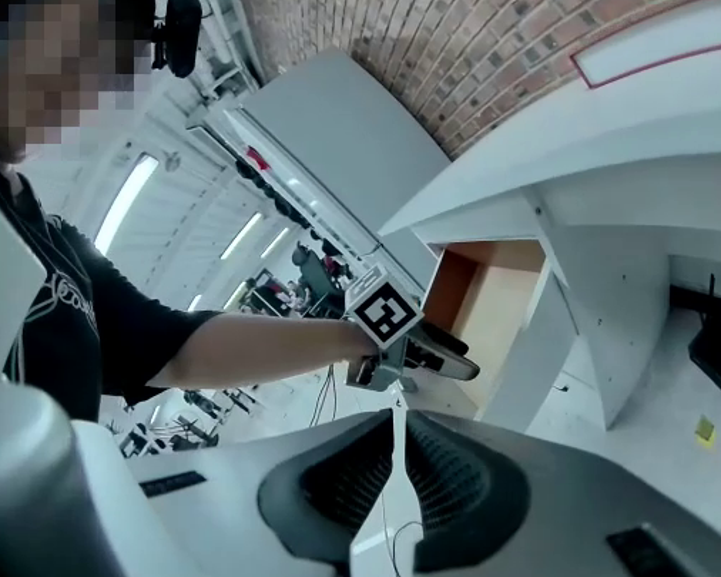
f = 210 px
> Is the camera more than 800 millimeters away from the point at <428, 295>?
no
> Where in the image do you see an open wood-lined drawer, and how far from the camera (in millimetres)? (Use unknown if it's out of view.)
<493, 285>, 431 millimeters
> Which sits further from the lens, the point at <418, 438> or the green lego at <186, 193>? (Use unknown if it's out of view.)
unknown
